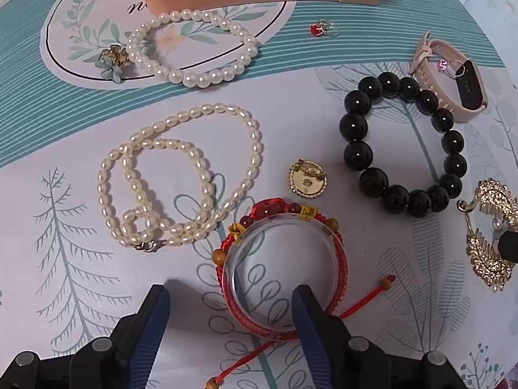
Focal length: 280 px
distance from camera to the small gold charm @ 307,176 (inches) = 5.1
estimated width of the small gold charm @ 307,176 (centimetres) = 2.0
